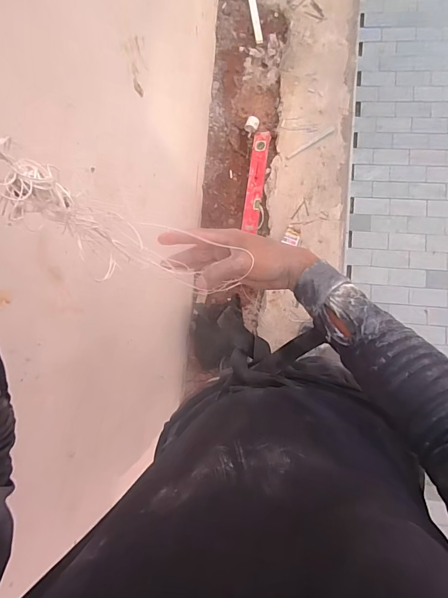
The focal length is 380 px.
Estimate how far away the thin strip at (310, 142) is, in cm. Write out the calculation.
Edge pixels: (285, 159), (334, 129)
True size ≈ 21.7 cm
Apparent size = sqrt((334 - 285)^2 + (159 - 129)^2) = 57 px
Depth = focal length * true size / apparent size = 380 * 21.7 / 57 = 144.7 cm
